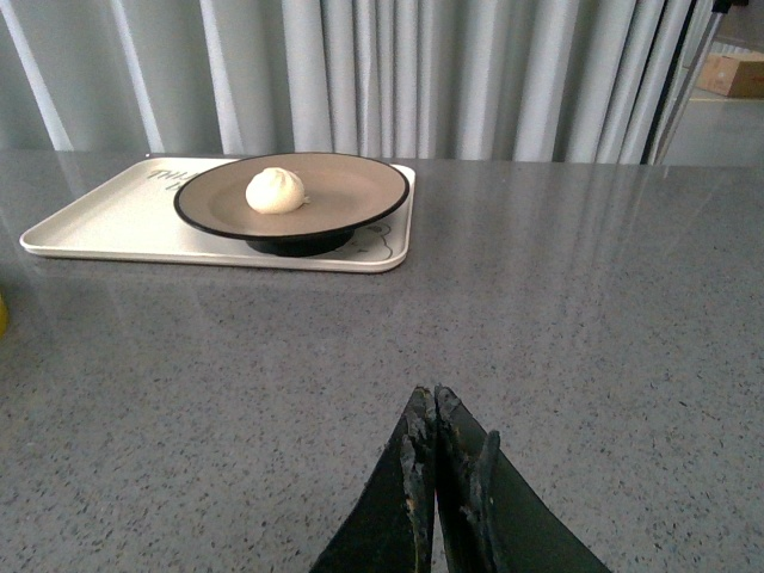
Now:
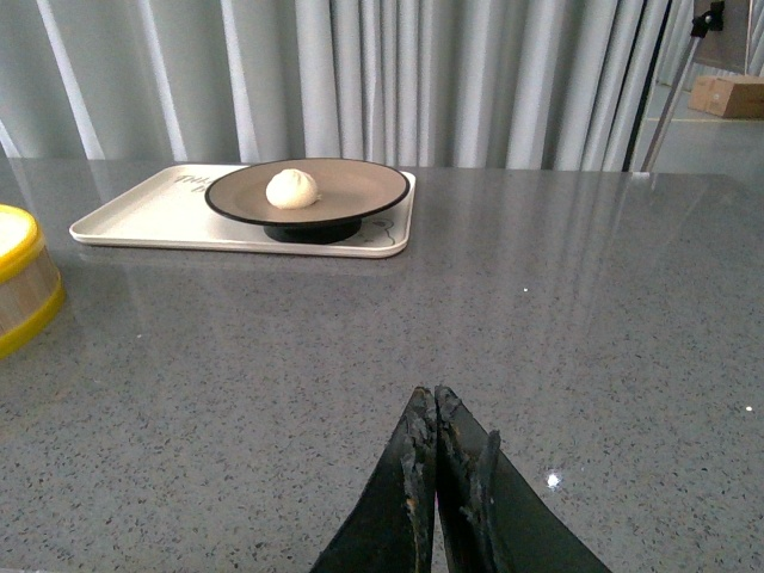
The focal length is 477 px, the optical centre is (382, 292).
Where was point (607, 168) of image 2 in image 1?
[624, 160]
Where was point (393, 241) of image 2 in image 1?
[390, 252]
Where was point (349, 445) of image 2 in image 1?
hidden
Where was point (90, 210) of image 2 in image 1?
[47, 214]
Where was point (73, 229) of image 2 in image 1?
[24, 239]
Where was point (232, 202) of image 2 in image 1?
[205, 208]
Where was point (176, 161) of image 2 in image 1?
[151, 153]
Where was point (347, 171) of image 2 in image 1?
[339, 168]
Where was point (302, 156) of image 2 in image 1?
[290, 148]
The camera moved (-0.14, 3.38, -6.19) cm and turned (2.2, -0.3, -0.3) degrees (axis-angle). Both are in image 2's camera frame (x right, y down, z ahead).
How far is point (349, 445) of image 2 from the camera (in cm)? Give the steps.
Same point in image 1: hidden, so can't triangulate
Depth by eye ≈ 28.1 cm
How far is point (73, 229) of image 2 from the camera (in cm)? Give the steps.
Same point in image 1: (24, 239)
Lens distortion: small
Corrected for the turn = (24, 239) rotated by (-2.2, 0.3, 0.3) degrees = (29, 256)
Parallax in x = 29 - 73 = -44 px
Pixels from centre = 29 - 382 = -353 px
Depth = (focal length * move right - pixels from centre * move ahead) / parallax = (477 * (-0.14) - (-353) * (-6.19)) / (-44) = (-66.78 - 2185.07) / (-44) = -2251.85 / (-44) = 51.2 cm
